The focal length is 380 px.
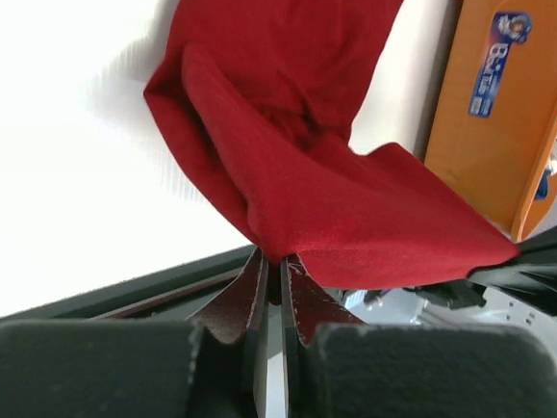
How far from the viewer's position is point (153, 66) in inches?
9.32

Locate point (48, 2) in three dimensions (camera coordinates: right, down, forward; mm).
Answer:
(-115, -103, 187)

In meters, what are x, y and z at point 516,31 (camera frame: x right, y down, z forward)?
(0.273, -0.204, 0.428)

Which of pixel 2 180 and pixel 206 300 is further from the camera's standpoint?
pixel 206 300

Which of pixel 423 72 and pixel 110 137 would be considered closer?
pixel 110 137

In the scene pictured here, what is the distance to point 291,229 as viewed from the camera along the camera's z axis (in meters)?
0.146

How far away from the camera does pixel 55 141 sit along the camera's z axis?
0.211 meters

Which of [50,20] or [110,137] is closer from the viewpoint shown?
[50,20]

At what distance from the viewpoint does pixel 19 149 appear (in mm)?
201

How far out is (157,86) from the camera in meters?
0.223

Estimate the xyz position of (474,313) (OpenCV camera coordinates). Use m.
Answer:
(0.264, 0.140, 0.502)

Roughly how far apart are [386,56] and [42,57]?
1.114 feet

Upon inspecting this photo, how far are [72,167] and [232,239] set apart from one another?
15.5 cm

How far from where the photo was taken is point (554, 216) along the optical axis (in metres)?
0.695

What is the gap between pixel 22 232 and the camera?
0.216 metres

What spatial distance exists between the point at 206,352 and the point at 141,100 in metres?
0.233

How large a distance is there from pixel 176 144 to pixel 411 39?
1.133ft

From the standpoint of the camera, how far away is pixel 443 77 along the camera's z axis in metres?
0.537

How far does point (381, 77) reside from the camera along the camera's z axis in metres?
0.425

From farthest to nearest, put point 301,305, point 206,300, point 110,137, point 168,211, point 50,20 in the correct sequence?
1. point 206,300
2. point 168,211
3. point 110,137
4. point 50,20
5. point 301,305

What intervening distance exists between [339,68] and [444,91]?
0.833ft

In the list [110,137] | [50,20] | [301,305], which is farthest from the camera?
[110,137]
